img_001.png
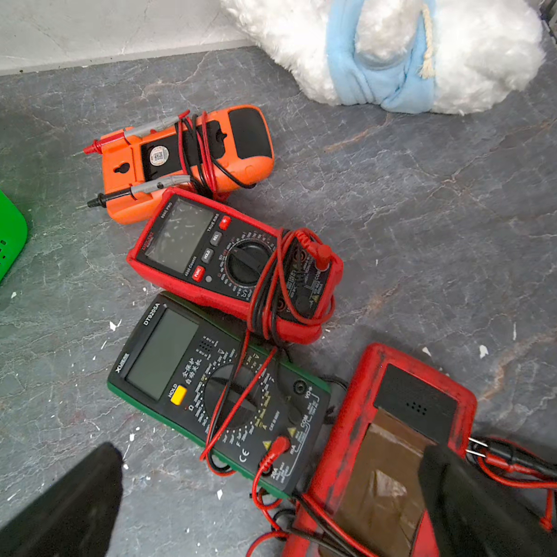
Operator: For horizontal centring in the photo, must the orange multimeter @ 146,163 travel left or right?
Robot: right
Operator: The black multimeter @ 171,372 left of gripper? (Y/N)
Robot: Y
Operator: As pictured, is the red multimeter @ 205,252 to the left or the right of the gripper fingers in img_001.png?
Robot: left
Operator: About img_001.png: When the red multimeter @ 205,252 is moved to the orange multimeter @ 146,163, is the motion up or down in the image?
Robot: up
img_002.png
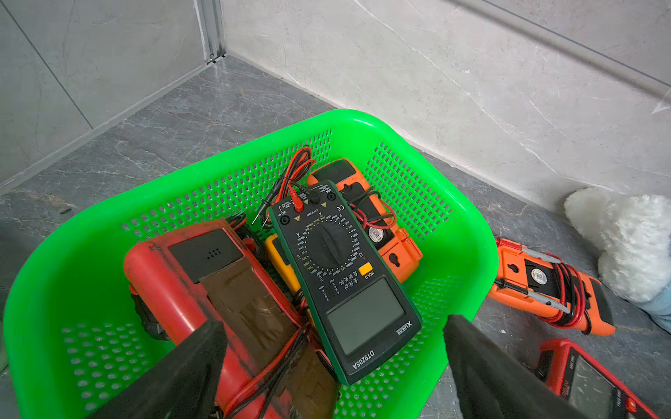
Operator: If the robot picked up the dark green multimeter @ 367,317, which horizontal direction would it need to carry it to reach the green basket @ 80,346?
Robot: left
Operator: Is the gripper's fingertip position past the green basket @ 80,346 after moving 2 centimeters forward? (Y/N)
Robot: N
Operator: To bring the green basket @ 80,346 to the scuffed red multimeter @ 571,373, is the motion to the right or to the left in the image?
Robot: right
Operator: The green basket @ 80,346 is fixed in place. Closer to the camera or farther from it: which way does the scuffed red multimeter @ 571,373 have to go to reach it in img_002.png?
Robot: closer
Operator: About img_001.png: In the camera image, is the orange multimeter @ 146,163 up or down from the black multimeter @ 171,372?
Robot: up
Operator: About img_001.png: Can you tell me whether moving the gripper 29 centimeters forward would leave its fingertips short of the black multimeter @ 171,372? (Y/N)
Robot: N
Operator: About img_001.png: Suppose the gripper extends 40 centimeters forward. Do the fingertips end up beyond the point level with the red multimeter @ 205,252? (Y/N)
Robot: Y
